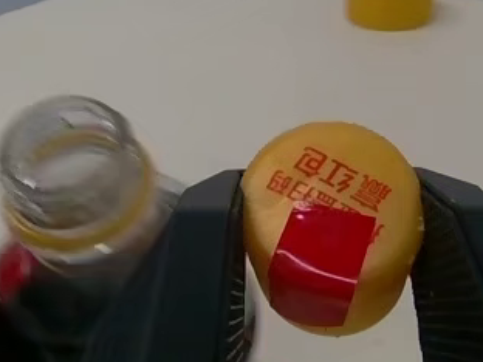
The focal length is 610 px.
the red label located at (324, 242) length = 1.7 centimeters
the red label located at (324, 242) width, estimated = 1.1 centimeters
